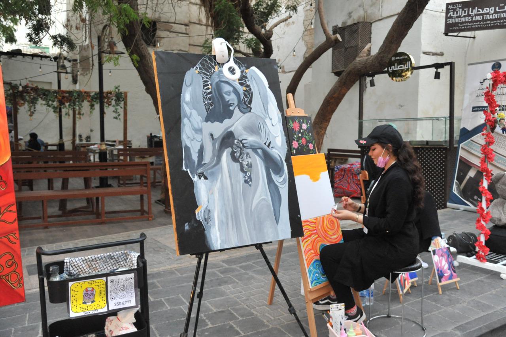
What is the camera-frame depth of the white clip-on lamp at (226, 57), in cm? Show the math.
Edges: (214, 38), (238, 79)
Real size across the view ≈ 31.7 cm
Apparent size = √((238 - 214)² + (79 - 38)²) = 48 px
Focal length ≈ 420 px
Depth = focal length × real size / apparent size = 420 × 31.7 / 48 = 277.4 cm
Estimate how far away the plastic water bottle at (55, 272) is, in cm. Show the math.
Edges: (54, 265), (54, 281)
Real size across the view ≈ 8.7 cm
Apparent size = 281 - 265 = 16 px
Depth = focal length × real size / apparent size = 420 × 8.7 / 16 = 228.4 cm
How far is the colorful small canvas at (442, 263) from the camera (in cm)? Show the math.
Edges: (439, 247), (448, 282)
Real size across the view ≈ 34.6 cm
Apparent size = √((448 - 439)² + (282 - 247)²) = 36 px
Depth = focal length × real size / apparent size = 420 × 34.6 / 36 = 403.7 cm
